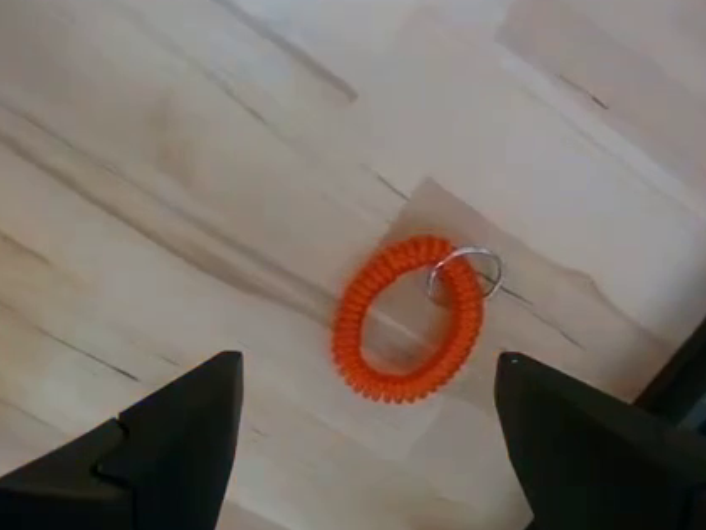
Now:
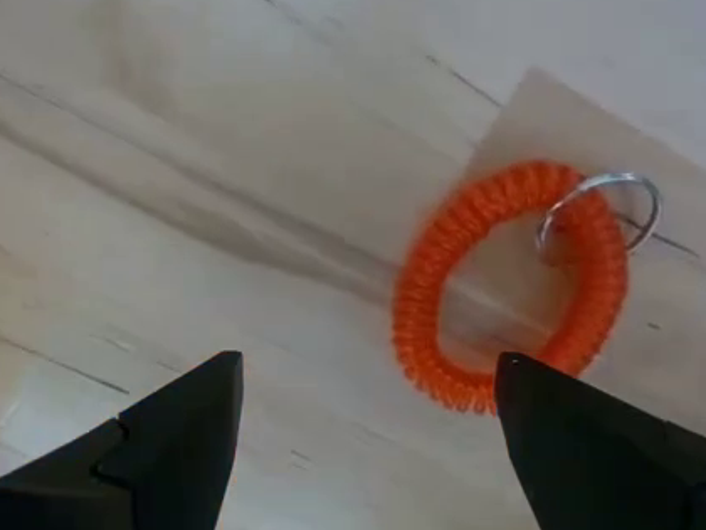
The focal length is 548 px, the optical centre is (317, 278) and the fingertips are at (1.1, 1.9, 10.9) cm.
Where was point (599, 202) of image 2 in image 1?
[465, 264]
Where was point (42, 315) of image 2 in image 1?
[81, 317]
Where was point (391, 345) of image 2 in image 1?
[329, 352]
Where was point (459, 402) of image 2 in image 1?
[373, 395]
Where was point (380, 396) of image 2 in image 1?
[320, 389]
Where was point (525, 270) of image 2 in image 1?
[419, 305]
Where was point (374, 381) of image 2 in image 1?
[315, 377]
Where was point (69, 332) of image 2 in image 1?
[99, 331]
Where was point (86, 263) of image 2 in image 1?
[120, 282]
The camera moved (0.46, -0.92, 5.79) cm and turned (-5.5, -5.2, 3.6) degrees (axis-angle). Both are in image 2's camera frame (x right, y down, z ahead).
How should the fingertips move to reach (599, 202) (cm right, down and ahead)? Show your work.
Match in image 1: (465, 264)
Lens distortion: small
Corrected for the turn = (465, 264) rotated by (5.5, 5.2, -3.6) degrees = (518, 199)
Shift in x = 518 - 599 = -81 px
Pixels from centre = 518 - 317 = 201 px
Depth = (focal length * move right - pixels from centre * move ahead) / shift = (548 * 0.46 - 201 * 5.79) / (-81) = (252.08 - 1163.79) / (-81) = -911.71 / (-81) = 11.3 cm
Right of the camera = (x - centre x) * depth / focal length = (599 - 317) * 11.3 / 548 = 5.8 cm
Down from the camera = (y - centre y) * depth / focal length = (202 - 278) * 11.3 / 548 = -1.6 cm
Offset = (right, down, depth) - fingertips = (5.8, -1.6, 11.3) - (1.1, 1.9, 10.9) = (4.7, -3.5, 0.4) cm
Is that point where the fingertips would close? no
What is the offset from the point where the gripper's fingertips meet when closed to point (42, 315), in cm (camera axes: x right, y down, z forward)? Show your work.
Match in image 1: (81, 317)
Lens distortion: small
Corrected for the turn = (81, 317) rotated by (5.5, 5.2, -3.6) degrees = (140, 277)
Shift in x = 140 - 42 = 98 px
Pixels from centre = 140 - 317 = -177 px
Depth = (focal length * move right - pixels from centre * move ahead) / shift = (548 * 0.46 - (-177) * 5.79) / 98 = (252.08 - (-1024.83)) / 98 = 1276.91 / 98 = 13.0 cm
Right of the camera = (x - centre x) * depth / focal length = (42 - 317) * 13.0 / 548 = -6.5 cm
Down from the camera = (y - centre y) * depth / focal length = (315 - 278) * 13.0 / 548 = 0.9 cm
Offset = (right, down, depth) - fingertips = (-6.5, 0.9, 13.0) - (1.1, 1.9, 10.9) = (-7.6, -1.0, 2.1) cm
Is that point where the fingertips would close? no
